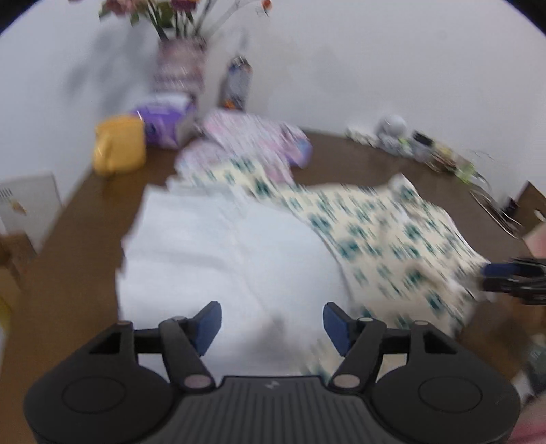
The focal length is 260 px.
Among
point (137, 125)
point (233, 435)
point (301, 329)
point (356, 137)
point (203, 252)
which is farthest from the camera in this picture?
point (356, 137)

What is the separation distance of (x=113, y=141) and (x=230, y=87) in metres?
0.356

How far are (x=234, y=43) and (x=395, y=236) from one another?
0.634 metres

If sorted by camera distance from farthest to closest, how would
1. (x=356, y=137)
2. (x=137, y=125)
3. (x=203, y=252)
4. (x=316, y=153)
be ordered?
(x=356, y=137)
(x=316, y=153)
(x=137, y=125)
(x=203, y=252)

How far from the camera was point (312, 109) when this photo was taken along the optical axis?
0.702m

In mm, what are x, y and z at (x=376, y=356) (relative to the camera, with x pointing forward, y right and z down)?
(72, 33, 35)

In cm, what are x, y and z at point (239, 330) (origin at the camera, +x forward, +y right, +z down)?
(21.8, -3.1, 7.5)

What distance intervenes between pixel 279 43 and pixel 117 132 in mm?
508

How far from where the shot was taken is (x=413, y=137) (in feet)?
2.615

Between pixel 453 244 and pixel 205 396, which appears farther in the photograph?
pixel 453 244

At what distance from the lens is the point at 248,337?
21.5cm

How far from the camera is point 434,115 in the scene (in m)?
0.745

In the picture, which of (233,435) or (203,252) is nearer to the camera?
(233,435)

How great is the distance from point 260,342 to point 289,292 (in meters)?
0.069

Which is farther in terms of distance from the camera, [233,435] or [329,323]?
[329,323]

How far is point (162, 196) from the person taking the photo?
32.0 cm

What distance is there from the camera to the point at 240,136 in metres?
0.468

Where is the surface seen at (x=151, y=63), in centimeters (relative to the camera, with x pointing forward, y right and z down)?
(50.7, -34.0, -51.1)

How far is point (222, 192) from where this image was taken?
355mm

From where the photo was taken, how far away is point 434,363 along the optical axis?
0.060 meters

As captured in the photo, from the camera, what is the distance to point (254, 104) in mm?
666

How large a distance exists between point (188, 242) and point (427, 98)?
959 mm

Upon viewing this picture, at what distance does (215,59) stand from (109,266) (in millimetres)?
617
